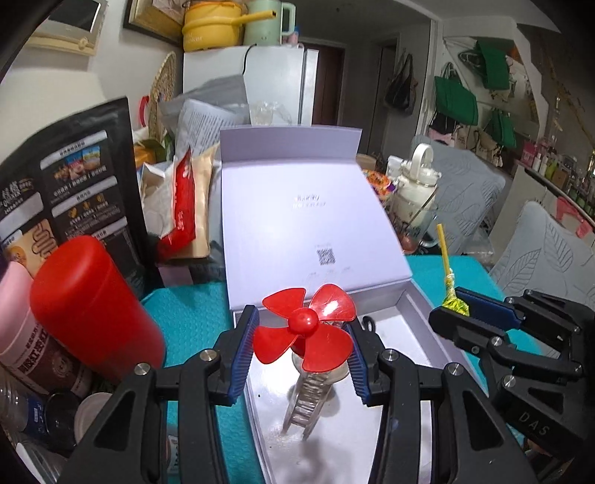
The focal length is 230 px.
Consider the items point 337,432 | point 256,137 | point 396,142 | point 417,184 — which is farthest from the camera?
point 396,142

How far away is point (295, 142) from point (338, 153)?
0.254 ft

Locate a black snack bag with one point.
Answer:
(63, 186)

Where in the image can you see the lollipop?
[452, 300]

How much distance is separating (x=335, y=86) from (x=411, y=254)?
3.669 meters

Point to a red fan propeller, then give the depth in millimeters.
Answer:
(305, 330), 99 millimeters

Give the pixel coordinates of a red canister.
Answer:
(89, 313)

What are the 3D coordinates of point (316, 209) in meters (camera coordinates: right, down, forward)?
(0.027, -0.054, 0.291)

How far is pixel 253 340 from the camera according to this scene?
4.03 inches

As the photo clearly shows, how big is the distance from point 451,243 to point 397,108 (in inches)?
66.69

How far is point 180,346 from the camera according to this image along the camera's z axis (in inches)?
9.01

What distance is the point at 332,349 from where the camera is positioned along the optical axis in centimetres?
9.3

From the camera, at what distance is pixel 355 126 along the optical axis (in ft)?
9.502

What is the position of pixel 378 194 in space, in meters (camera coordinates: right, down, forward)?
(0.145, -0.102, 0.377)

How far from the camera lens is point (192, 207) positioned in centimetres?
25.8

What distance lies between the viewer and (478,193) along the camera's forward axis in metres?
0.507

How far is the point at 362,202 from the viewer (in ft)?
1.025

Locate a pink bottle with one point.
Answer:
(15,324)

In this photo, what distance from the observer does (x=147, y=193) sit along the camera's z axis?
0.836 ft

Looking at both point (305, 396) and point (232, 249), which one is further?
point (232, 249)

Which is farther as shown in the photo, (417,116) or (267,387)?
(417,116)

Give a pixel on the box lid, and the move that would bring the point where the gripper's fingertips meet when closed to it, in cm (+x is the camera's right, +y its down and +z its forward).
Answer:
[301, 227], offset (0.7, -6.4, 14.3)

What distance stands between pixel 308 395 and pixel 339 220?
8.14 inches
